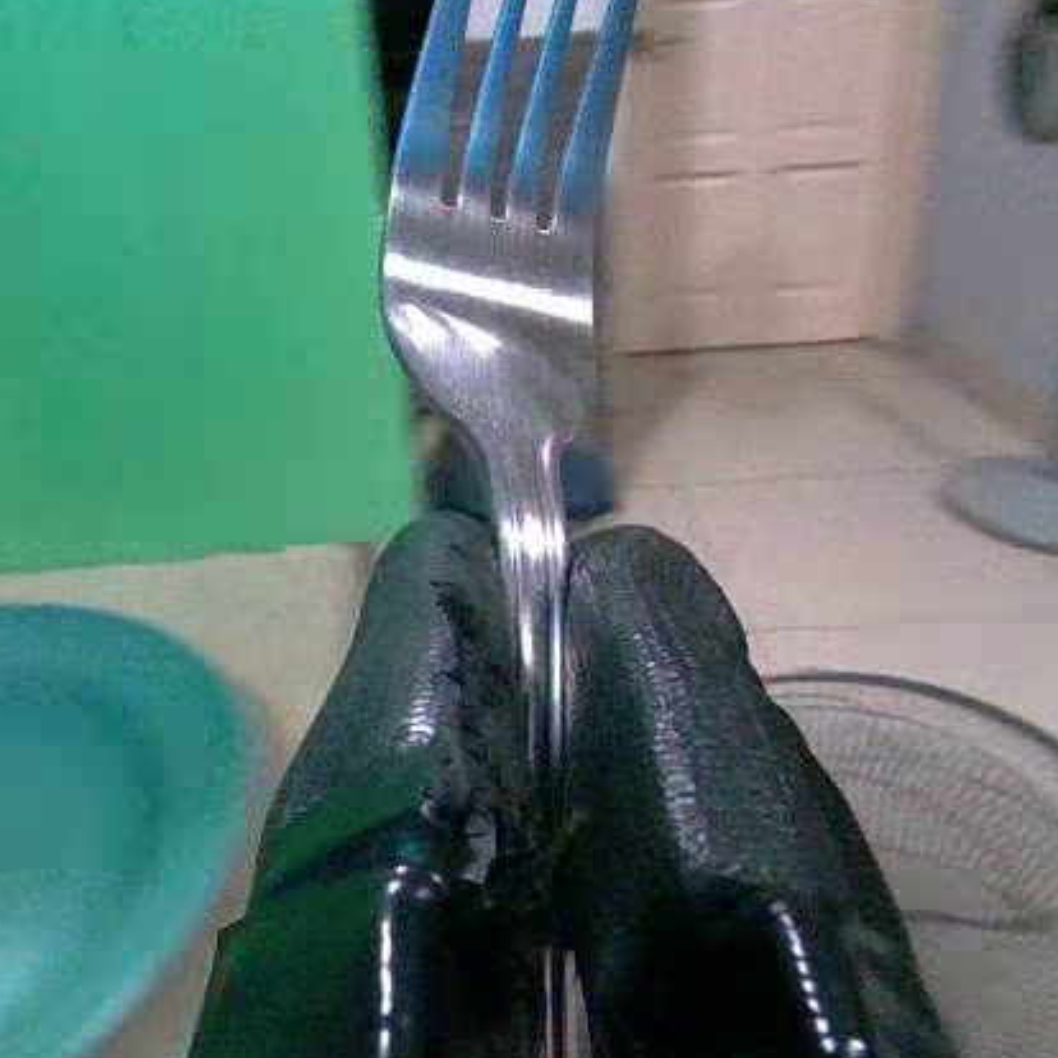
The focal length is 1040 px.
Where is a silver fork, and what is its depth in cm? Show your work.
Pixel: (486, 269)
Edge pixels: (389, 332), (597, 354)
Apparent size = √((597 − 389)² + (354 − 332)²) = 209 px
True size ≈ 2.3 cm
Depth = focal length × true size ÷ apparent size = 1040 × 2.3 ÷ 209 = 11.4 cm
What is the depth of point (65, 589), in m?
0.428
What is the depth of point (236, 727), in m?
0.281
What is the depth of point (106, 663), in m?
0.323
